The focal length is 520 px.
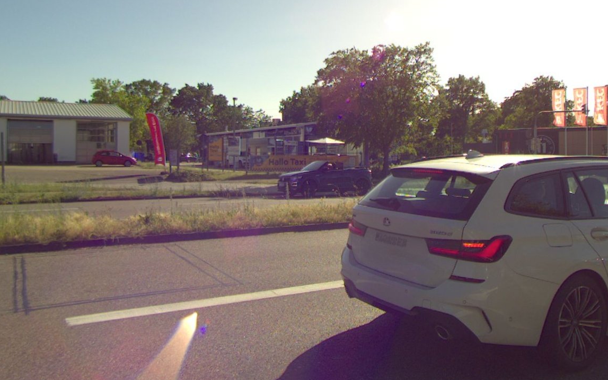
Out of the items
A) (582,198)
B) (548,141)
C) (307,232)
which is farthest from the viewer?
(548,141)

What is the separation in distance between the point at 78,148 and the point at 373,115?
117 feet

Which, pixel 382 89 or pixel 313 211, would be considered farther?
pixel 382 89

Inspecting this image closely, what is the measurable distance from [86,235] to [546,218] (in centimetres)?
664

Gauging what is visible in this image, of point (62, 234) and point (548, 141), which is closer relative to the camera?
point (62, 234)

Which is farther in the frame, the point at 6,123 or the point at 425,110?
the point at 6,123

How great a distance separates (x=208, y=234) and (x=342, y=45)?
78.6ft

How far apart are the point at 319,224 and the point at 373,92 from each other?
2215 centimetres

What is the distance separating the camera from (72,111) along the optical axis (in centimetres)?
5226

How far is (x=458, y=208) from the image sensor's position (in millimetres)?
3543

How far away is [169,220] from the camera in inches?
349

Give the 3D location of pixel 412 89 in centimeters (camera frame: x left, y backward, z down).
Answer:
(-703, -3321, -620)

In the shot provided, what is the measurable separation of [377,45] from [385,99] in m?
3.72

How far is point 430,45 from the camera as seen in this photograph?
3252 centimetres

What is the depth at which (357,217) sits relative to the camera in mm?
4166

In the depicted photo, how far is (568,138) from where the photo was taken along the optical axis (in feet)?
243

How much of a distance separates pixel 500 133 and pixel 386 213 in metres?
79.1

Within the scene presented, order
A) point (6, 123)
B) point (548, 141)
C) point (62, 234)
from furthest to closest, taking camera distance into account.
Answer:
1. point (548, 141)
2. point (6, 123)
3. point (62, 234)

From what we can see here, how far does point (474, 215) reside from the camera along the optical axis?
135 inches

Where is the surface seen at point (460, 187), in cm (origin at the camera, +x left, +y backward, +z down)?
(-112, -372, -2)

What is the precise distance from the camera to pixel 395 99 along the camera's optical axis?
30607mm

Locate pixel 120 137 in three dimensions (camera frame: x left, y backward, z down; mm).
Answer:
(19186, -54949, -5392)

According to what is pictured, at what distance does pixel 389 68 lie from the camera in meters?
34.5
